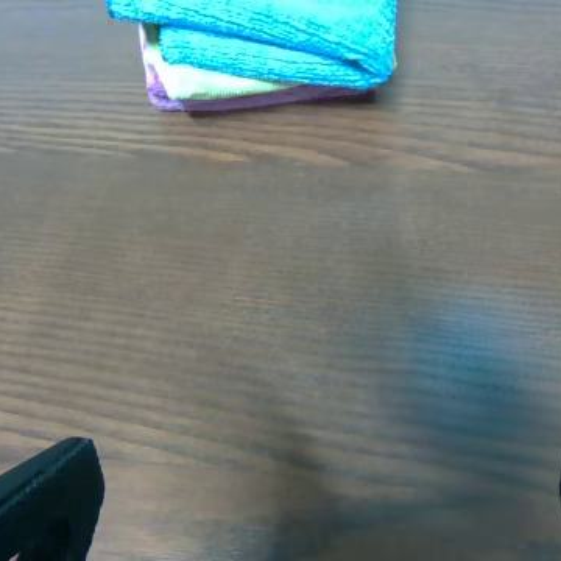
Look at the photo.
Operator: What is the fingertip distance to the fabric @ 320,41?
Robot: Approximately 24.6cm
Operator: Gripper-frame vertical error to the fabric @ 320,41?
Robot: Up by 6.9cm
